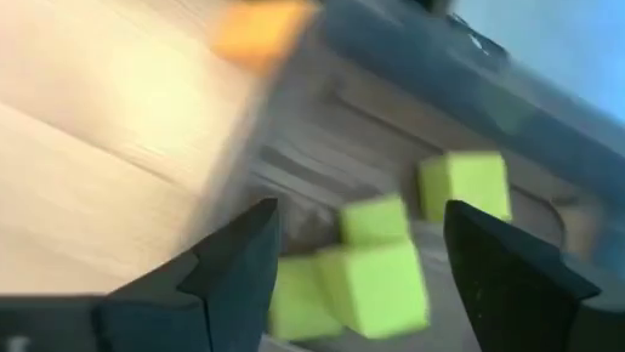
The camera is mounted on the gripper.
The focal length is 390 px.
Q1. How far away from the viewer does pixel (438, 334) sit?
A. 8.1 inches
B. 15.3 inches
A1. A

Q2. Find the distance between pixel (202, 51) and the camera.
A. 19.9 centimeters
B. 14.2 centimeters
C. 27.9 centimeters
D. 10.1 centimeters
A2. A

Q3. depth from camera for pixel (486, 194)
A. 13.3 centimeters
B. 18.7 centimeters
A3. B

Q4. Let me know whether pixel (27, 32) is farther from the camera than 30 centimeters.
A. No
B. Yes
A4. A

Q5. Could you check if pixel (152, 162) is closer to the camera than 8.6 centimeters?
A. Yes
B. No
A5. B

